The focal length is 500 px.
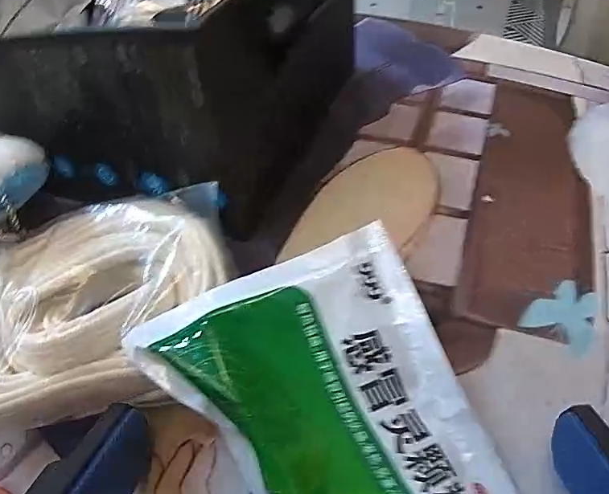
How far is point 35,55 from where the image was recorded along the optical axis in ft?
0.41

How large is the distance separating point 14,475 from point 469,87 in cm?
23.1

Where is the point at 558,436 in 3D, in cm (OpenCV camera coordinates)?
(5.9, 4.4, 9.9)

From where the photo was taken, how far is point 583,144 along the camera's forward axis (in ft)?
0.59

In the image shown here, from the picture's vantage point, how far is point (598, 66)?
227 mm

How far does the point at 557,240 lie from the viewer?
0.489 feet

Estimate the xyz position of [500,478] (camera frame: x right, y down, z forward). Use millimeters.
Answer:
(46, 55, 102)

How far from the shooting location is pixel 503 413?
11.4 cm

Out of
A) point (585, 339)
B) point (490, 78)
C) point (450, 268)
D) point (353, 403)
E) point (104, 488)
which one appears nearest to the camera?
point (104, 488)

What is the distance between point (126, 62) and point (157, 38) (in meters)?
0.01

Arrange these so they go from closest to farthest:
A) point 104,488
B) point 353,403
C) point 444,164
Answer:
point 104,488 → point 353,403 → point 444,164

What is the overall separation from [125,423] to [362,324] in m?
0.06

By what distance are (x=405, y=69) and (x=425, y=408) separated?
17.0 centimetres

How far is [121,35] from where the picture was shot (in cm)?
11.0

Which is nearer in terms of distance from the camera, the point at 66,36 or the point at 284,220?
the point at 66,36

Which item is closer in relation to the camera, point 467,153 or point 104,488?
point 104,488

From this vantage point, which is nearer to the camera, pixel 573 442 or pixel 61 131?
pixel 573 442

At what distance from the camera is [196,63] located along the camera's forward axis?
11.0 cm

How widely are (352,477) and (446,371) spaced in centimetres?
3.5

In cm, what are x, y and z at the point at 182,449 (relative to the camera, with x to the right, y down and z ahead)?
(-3.2, 5.1, 11.6)

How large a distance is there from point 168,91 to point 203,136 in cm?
1.6

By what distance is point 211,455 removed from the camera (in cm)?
11.4

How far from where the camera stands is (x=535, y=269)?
142 mm
